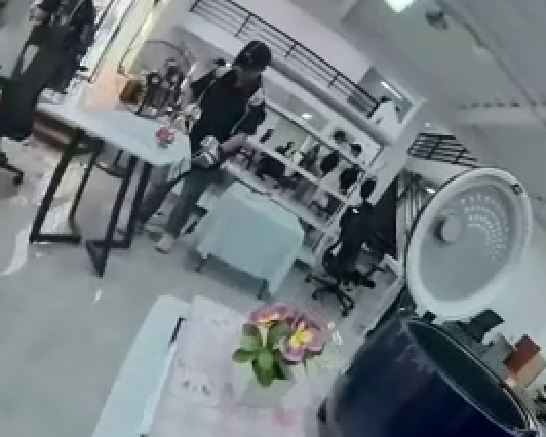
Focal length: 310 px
(1) Which of the spot at pixel (251, 255) and the spot at pixel (370, 304) is at the front, depth-wise?
Solution: the spot at pixel (251, 255)
(2) Tell me which of the spot at pixel (405, 46) and the spot at pixel (391, 433) is more distant from the lens.
Solution: the spot at pixel (405, 46)
(3) Depth to the spot at pixel (425, 29), please.
Solution: 8.5 ft
(4) The spot at pixel (267, 163) nearer to the lens than the spot at pixel (97, 189)? (yes/no)
Solution: no
